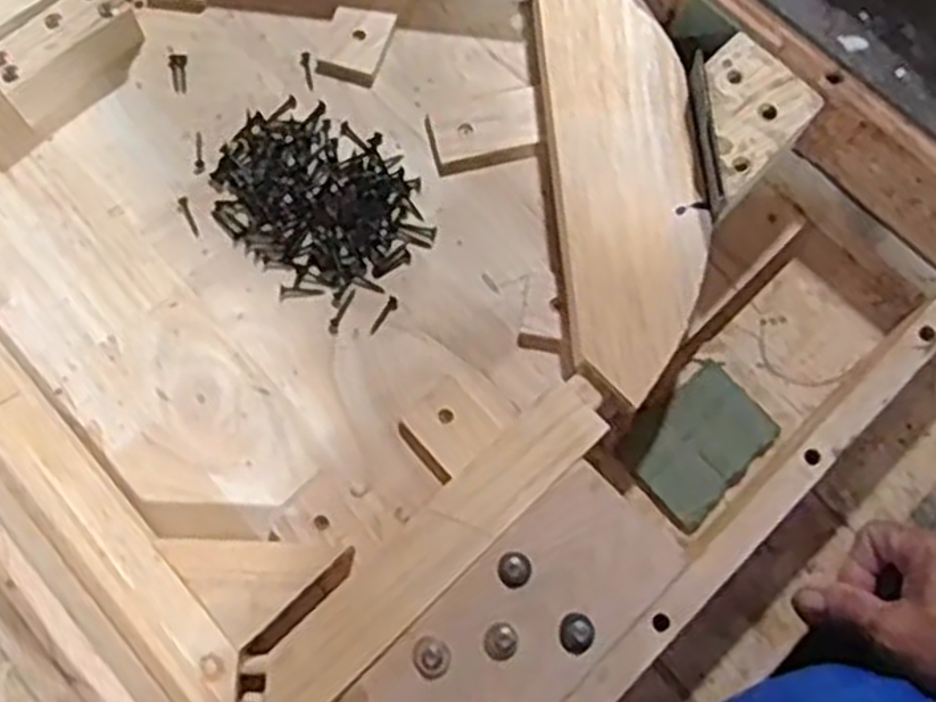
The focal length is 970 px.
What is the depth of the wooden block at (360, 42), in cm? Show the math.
Edges: (364, 9), (342, 80)
Real size ≈ 5.5 cm
Size in the image = sqrt((364 - 342)^2 + (80 - 9)^2) = 74 px
Distance = focal length * real size / size in the image = 970 * 5.5 / 74 = 72.1 cm
